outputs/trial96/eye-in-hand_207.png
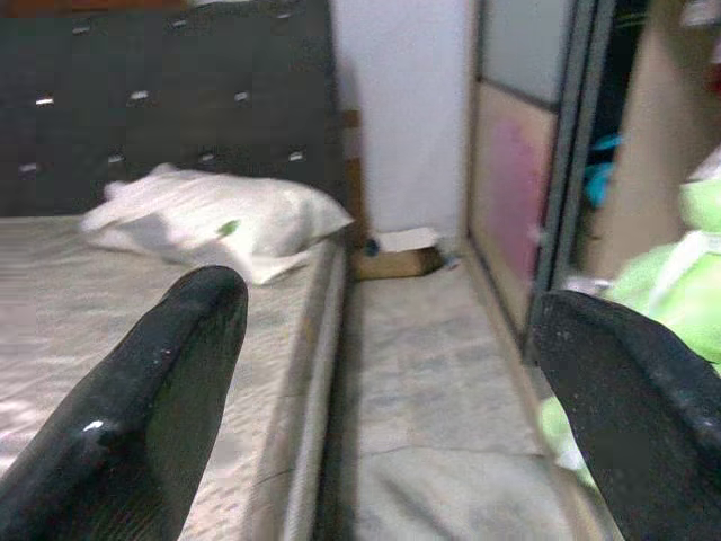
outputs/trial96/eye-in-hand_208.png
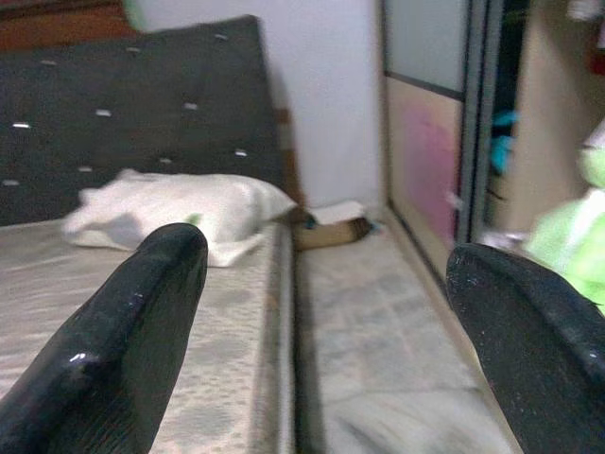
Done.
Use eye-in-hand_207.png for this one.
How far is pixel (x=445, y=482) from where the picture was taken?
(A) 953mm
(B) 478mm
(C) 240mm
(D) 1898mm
A
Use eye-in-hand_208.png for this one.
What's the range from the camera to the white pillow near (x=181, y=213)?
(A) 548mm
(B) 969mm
B
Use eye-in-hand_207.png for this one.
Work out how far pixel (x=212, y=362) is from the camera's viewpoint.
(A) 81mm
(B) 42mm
A
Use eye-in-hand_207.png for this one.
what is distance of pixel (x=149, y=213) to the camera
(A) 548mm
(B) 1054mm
B
